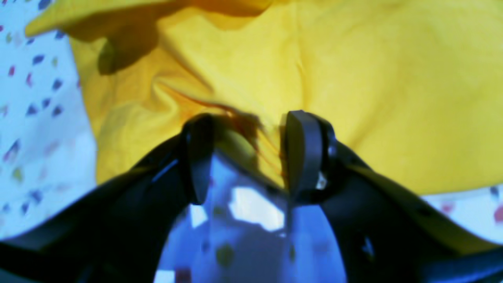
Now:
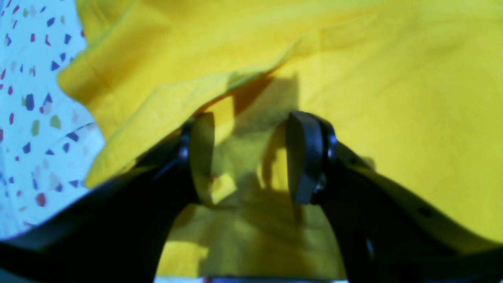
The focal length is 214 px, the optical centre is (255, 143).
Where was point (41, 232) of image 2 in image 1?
on the gripper
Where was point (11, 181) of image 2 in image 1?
out of view
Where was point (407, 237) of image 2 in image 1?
on the gripper
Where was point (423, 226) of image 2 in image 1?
on the gripper
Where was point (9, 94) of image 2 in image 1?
out of view
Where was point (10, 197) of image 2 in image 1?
out of view
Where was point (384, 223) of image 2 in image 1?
on the gripper
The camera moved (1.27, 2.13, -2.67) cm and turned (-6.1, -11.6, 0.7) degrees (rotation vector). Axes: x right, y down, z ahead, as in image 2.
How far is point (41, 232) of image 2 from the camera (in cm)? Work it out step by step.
Same point in image 1: it moves with the camera, so can't triangulate
Depth by eye ≈ 4.8 cm
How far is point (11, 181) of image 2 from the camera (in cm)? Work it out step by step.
Same point in image 1: out of view, so can't triangulate
Depth by eye ≈ 18.6 cm
